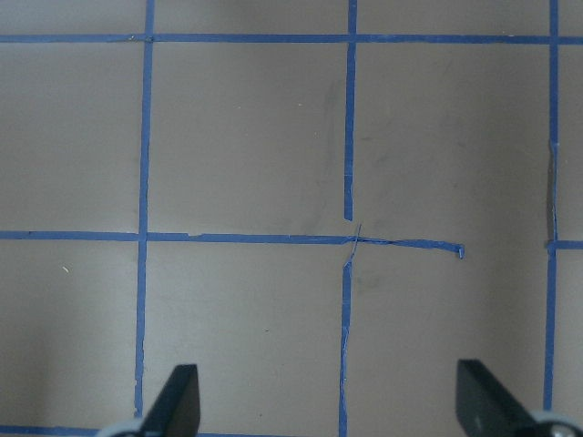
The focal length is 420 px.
How far back from the lens is pixel (489, 339), in cm? Roughly is fine. Return JSON.
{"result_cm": 48}

How far back from the lens is pixel (180, 292), in cm? Roughly is fine. Return JSON.
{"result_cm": 50}

How far back from the lens is pixel (356, 167), in cm? Roughly is fine. Return JSON.
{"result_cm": 49}

How far back from the lens is pixel (273, 200), in cm? Roughly is fine. Return JSON.
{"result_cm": 49}

